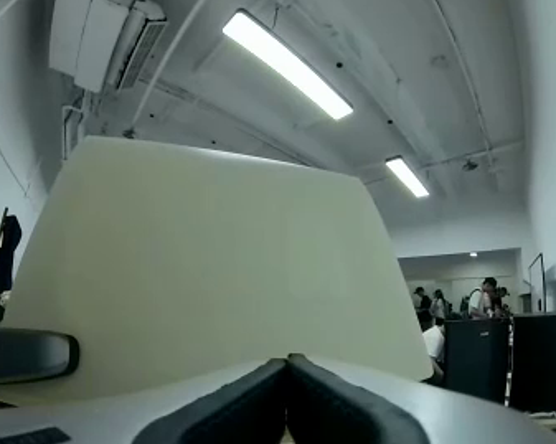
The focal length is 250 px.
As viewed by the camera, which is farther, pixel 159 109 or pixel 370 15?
pixel 159 109

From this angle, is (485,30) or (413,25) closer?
(485,30)

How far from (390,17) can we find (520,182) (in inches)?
126.79

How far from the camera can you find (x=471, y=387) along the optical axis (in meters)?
0.808

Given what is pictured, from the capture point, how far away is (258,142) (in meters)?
3.913

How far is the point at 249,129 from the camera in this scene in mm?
3213

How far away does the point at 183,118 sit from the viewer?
3428 millimetres

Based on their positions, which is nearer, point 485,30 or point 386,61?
point 485,30

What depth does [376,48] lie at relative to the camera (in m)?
1.857

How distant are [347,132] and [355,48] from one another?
4.670ft

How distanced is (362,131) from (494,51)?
1846 millimetres

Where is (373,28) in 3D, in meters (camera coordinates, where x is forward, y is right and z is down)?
(1.680, 0.761, -1.586)

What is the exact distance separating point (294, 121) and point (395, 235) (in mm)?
3060

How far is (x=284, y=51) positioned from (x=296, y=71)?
0.185 meters

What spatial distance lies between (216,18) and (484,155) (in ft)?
11.229

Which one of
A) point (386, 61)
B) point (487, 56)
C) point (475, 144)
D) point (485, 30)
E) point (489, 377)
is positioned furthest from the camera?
point (475, 144)

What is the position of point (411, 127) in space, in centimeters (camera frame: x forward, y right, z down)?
(264.6, 156.8, -112.8)

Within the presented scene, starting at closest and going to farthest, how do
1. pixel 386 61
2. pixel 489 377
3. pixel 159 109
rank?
pixel 489 377, pixel 386 61, pixel 159 109

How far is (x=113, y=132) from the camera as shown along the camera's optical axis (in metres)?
3.796

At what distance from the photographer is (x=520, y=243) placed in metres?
2.921

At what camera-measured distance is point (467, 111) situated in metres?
2.219

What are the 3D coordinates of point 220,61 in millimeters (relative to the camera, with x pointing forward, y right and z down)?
(2279, -592, -1621)

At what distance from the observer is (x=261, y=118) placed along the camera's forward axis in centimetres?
308.1
